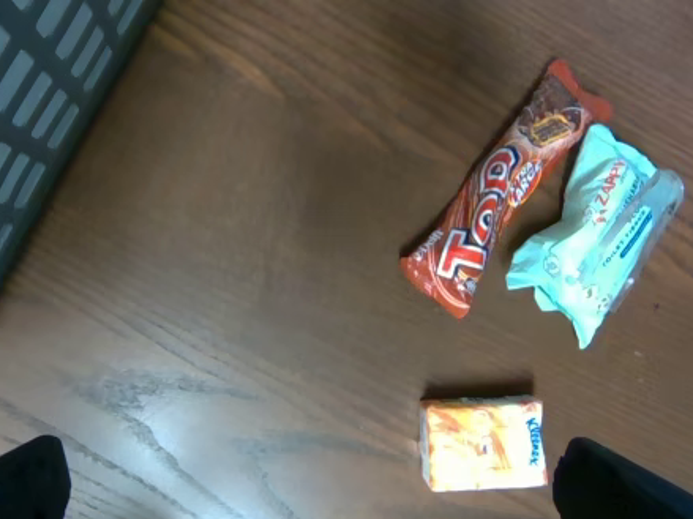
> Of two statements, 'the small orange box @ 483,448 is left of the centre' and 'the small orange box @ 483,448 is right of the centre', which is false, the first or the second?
The first
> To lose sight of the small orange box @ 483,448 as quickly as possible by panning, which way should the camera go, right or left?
Left
